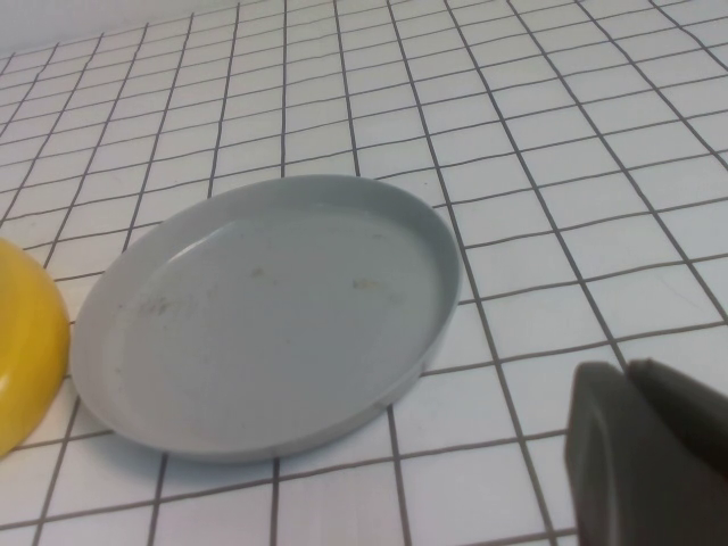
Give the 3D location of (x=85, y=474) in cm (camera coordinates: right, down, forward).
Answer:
(-11.7, 7.9, 29.6)

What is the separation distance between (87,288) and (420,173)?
0.21 meters

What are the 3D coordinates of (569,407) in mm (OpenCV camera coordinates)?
(81, 47, 272)

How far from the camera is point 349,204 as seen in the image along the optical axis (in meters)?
0.39

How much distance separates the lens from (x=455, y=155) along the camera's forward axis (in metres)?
0.43

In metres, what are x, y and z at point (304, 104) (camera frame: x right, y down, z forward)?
(-0.043, -0.139, 0.521)

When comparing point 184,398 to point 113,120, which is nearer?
point 184,398

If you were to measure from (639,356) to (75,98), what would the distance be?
532mm

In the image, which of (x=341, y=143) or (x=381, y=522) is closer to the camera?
(x=381, y=522)

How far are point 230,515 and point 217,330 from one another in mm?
103

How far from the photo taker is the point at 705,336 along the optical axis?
28.6cm

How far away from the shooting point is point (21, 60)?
2.375 feet

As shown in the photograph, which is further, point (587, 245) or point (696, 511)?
point (587, 245)

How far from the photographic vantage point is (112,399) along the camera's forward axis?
316mm

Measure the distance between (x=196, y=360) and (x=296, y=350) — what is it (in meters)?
0.05

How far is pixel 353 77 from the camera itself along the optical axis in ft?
1.77

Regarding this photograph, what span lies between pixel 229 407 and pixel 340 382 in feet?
0.17

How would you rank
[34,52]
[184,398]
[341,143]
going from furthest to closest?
[34,52]
[341,143]
[184,398]

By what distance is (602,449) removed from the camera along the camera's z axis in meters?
0.10

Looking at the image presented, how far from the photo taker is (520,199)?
38.2 centimetres

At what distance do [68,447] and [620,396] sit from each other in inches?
10.75

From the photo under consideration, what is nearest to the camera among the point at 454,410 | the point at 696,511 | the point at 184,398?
the point at 696,511

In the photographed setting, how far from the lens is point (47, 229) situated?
45.4cm
